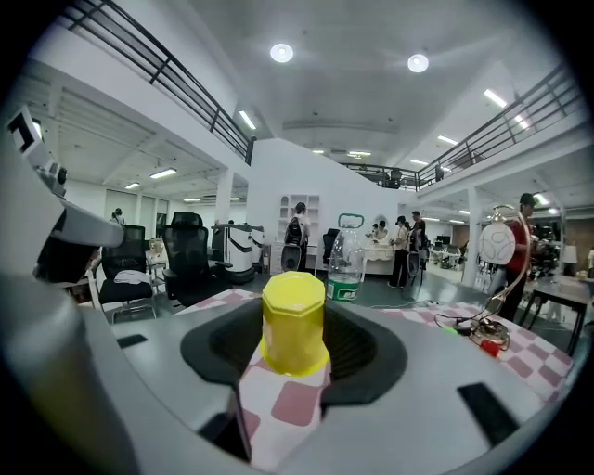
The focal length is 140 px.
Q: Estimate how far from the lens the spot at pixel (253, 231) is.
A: ~300.1cm.
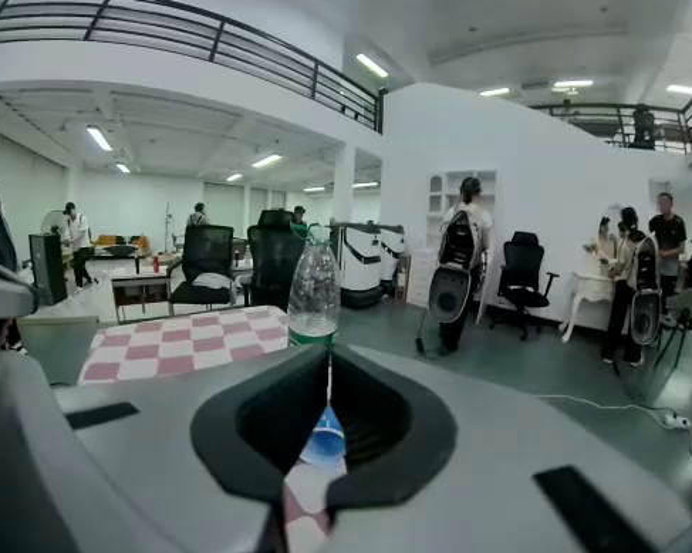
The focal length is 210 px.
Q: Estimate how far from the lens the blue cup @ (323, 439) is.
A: ~28.0cm.
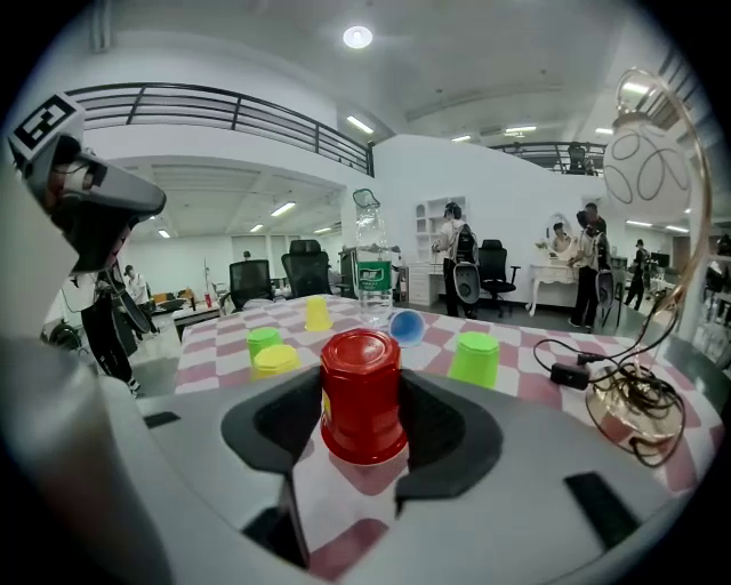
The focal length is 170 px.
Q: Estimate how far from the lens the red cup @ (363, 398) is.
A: ~7.2cm.
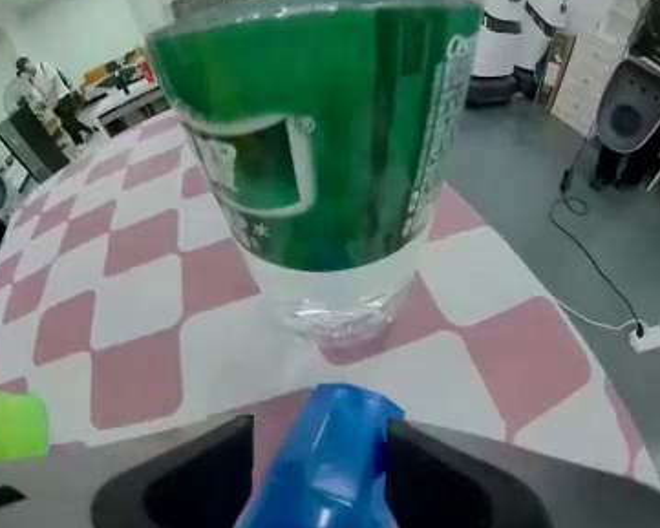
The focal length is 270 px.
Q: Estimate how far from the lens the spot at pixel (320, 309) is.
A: ~11.7cm.
